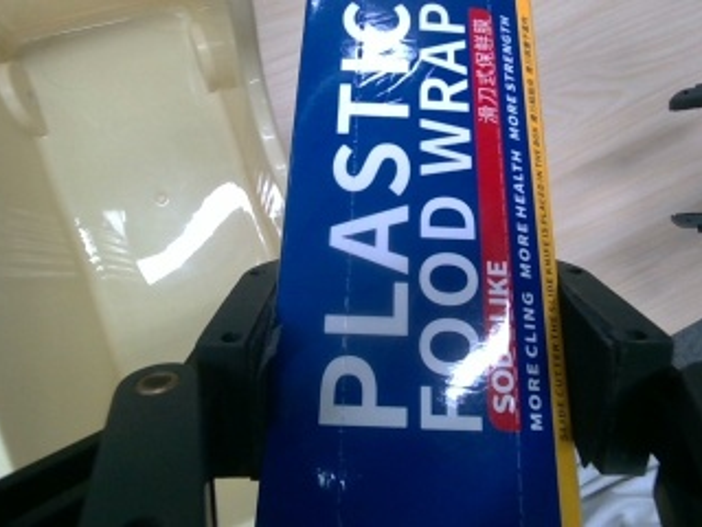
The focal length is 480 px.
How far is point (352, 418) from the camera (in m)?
0.081
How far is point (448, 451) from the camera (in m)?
0.079
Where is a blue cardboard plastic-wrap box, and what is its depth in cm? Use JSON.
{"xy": [420, 433], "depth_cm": 8.0}
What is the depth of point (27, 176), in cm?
32.4
